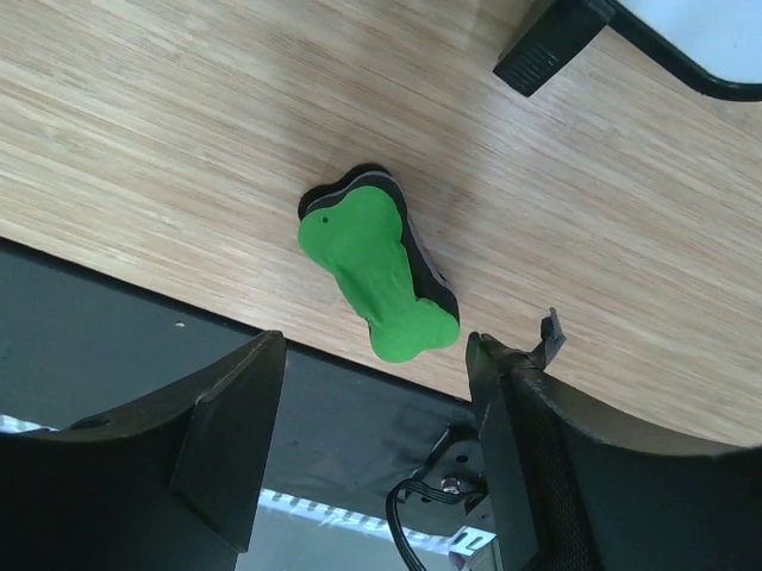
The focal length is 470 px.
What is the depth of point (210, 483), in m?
0.09
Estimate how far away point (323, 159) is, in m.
0.16
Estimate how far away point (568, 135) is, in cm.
15.4
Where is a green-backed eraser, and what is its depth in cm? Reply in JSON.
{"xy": [355, 228], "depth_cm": 15.5}
